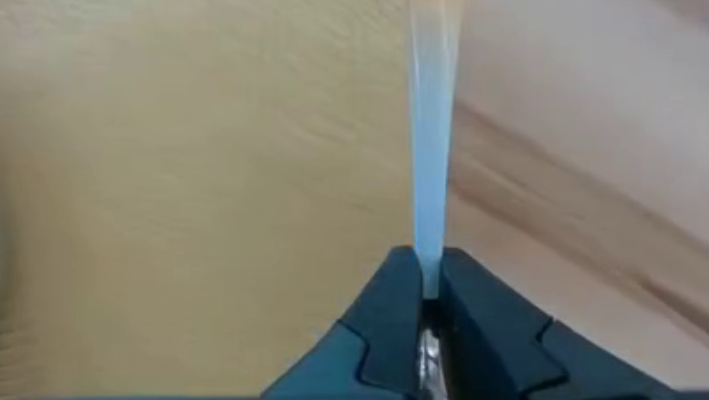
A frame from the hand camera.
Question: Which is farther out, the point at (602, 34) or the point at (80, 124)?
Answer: the point at (80, 124)

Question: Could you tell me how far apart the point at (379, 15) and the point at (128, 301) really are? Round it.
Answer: approximately 13 centimetres

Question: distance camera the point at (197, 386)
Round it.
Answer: approximately 20 centimetres

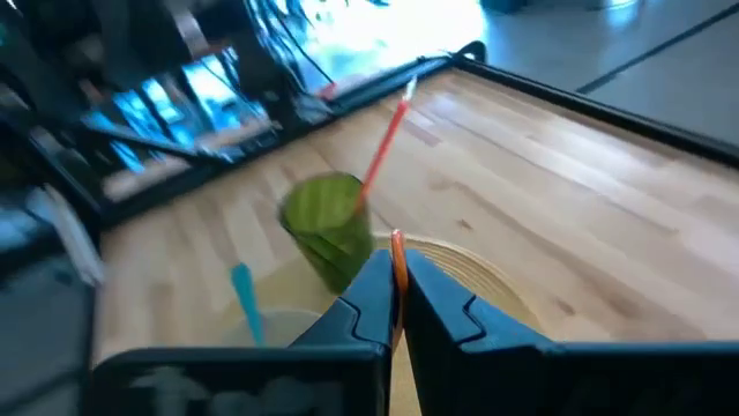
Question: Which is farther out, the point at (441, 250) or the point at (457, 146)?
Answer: the point at (457, 146)

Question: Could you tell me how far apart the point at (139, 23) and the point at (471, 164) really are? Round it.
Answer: approximately 43 centimetres

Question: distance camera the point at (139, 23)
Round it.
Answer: approximately 21 centimetres

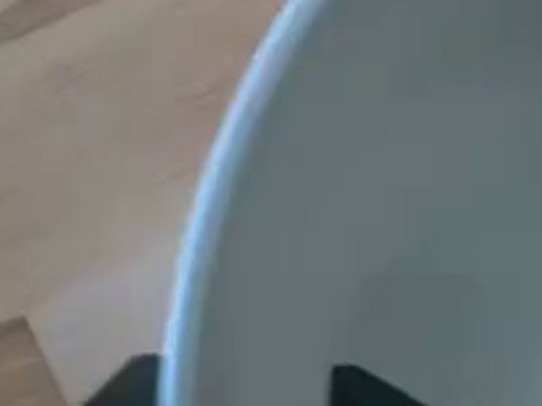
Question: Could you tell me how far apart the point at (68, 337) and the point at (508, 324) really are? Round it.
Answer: approximately 8 centimetres

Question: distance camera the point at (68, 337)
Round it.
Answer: approximately 15 centimetres

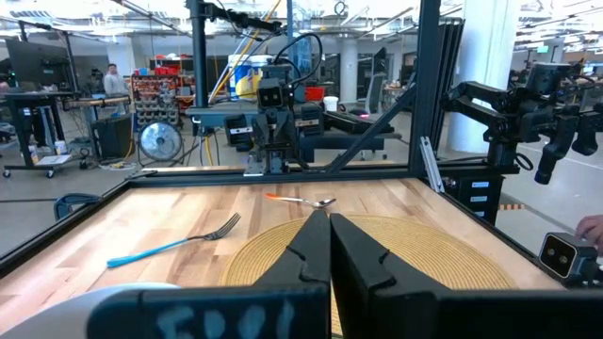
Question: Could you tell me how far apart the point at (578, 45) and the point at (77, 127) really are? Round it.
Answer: approximately 695 centimetres

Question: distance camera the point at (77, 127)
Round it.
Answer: approximately 444 centimetres

